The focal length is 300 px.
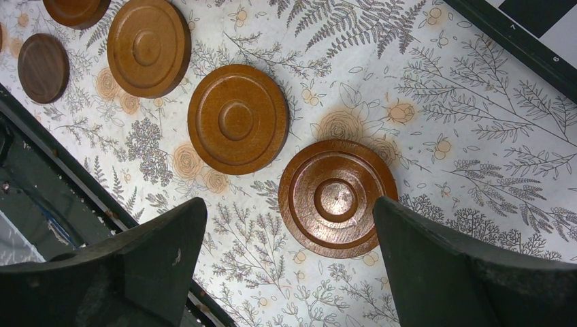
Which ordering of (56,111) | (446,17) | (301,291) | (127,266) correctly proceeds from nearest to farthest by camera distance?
1. (127,266)
2. (446,17)
3. (301,291)
4. (56,111)

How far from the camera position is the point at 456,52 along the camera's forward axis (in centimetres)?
23.6

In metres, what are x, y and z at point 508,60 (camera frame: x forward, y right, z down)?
(0.225, 0.168, -0.082)

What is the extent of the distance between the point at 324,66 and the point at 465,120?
0.421ft

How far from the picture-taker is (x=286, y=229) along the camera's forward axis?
0.975 feet

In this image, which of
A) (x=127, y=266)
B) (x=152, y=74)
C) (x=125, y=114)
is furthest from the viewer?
(x=125, y=114)

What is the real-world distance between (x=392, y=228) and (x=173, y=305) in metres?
0.090

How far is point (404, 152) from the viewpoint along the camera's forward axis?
25.5cm

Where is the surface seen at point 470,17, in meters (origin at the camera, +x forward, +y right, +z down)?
(0.215, 0.132, -0.110)

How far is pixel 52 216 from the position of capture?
0.405 m

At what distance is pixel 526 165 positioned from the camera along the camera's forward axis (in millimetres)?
227

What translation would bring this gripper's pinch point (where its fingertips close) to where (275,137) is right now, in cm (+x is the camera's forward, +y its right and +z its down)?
(13.2, -1.5, -4.6)

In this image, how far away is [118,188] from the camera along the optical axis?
366 mm

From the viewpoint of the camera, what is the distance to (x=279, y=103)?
0.276m

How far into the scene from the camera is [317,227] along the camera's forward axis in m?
0.277

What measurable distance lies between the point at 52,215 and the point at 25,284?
0.459 meters

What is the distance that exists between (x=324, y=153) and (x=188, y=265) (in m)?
0.172

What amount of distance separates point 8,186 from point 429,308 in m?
0.570

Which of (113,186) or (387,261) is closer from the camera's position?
(387,261)

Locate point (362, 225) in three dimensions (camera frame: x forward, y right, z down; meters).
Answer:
(0.264, 0.064, 0.052)

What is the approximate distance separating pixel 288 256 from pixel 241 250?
0.175ft

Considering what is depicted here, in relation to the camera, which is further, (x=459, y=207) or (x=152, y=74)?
(x=152, y=74)

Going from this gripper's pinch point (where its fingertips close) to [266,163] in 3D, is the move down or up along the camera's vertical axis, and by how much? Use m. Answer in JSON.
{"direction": "up", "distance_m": 0.022}

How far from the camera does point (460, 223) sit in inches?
9.67

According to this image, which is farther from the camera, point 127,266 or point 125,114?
point 125,114

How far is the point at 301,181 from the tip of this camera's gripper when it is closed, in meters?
0.128

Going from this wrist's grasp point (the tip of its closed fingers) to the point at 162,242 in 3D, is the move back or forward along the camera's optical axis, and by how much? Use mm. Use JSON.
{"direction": "back", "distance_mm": 50}
